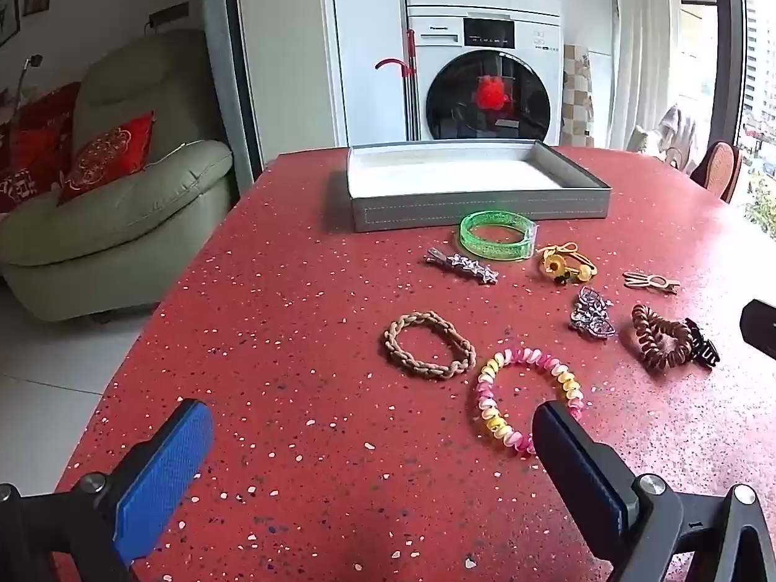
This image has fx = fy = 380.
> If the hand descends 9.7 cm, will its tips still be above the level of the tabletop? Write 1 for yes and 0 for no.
0
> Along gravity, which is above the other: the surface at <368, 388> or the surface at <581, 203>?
the surface at <581, 203>
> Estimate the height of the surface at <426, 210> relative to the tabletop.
approx. 2.0 cm
